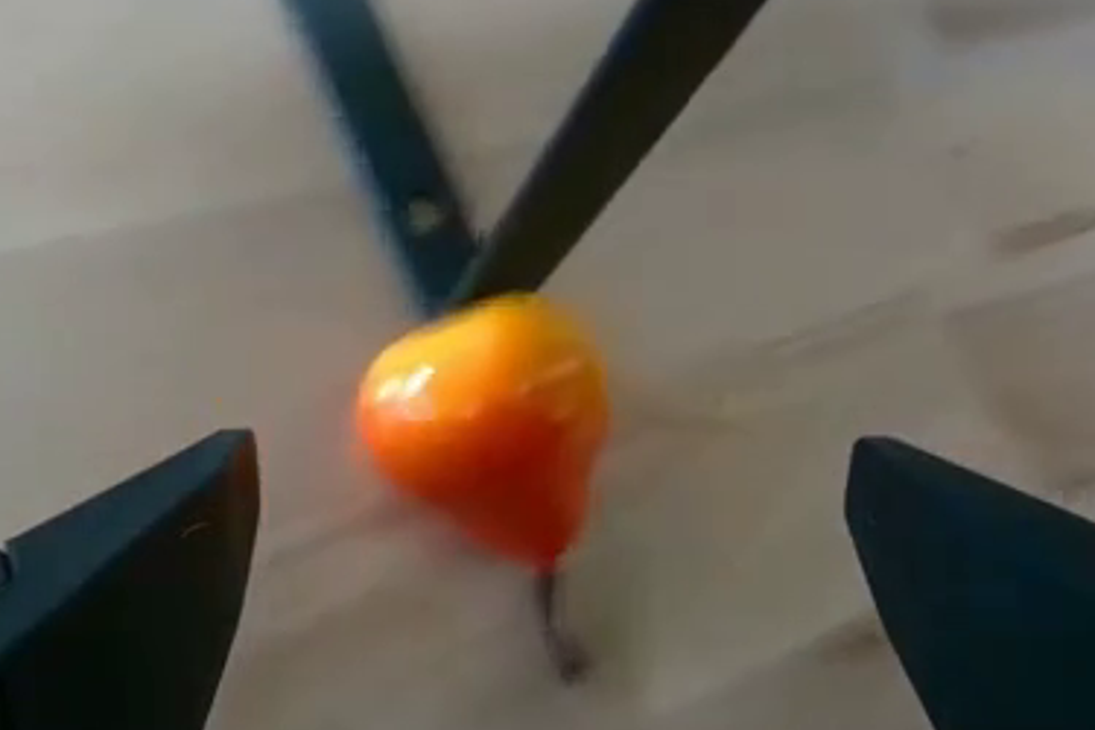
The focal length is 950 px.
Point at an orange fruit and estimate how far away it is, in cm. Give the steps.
Location: (486, 407)
Opposite edges: (397, 342), (588, 471)
Size in the image = √((588 − 397)² + (471 − 342)²) = 230 px
True size ≈ 2.9 cm
Depth = focal length × true size ÷ size in the image = 950 × 2.9 ÷ 230 = 12.0 cm
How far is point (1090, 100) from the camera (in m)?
0.21
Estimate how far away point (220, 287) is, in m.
0.14
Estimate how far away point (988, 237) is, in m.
0.18
